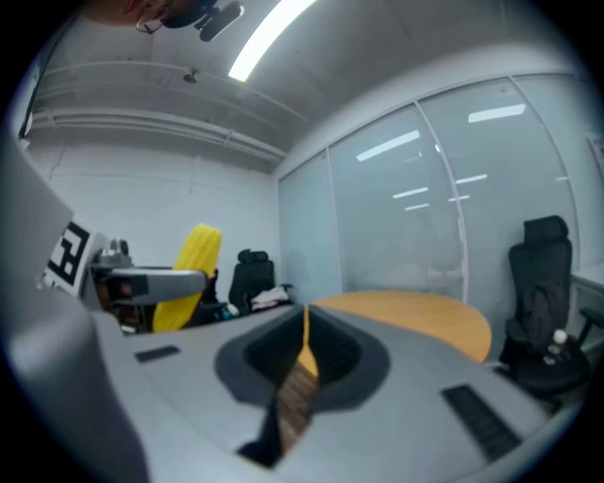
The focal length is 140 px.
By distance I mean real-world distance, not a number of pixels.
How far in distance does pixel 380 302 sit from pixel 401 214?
0.720 m

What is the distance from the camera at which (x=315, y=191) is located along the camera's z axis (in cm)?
177.3

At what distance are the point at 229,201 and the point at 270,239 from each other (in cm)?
90.1

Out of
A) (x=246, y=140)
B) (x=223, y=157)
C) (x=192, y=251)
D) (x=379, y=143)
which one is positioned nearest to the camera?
(x=192, y=251)

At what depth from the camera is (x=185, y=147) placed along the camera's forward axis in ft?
5.449

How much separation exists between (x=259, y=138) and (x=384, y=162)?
2328mm

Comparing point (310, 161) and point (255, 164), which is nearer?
point (310, 161)

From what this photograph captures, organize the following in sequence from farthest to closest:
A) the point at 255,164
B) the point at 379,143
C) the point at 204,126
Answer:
the point at 255,164 > the point at 204,126 > the point at 379,143

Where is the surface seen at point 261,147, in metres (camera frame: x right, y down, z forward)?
(-0.689, -1.445, 2.009)

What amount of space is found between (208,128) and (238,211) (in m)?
1.286

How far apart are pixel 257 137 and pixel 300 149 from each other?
3.337ft

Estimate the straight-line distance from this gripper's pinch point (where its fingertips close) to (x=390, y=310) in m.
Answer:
0.886

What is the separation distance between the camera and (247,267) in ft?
5.826

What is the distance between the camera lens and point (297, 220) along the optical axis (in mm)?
2017

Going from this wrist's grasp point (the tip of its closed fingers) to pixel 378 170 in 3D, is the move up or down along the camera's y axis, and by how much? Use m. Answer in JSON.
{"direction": "up", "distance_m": 0.686}

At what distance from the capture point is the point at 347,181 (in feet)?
4.689

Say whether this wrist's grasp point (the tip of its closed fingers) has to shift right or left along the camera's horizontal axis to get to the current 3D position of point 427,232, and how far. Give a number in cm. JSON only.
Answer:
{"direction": "right", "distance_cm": 94.9}

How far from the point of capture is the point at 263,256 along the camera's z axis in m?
2.149

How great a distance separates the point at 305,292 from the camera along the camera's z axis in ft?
6.148

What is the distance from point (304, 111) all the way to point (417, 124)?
1.890m

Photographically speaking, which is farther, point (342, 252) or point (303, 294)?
point (303, 294)

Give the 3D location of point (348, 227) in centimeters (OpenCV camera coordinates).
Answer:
(45.1, -9.9, 141.8)

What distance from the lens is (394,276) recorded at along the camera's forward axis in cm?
106.7

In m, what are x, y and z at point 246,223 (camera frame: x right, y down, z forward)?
(-0.923, -0.229, 2.161)

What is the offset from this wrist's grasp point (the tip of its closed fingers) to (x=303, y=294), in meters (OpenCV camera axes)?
(-0.012, 0.749, 1.792)

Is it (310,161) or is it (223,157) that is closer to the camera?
(310,161)

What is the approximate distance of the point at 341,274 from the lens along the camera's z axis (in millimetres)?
1455
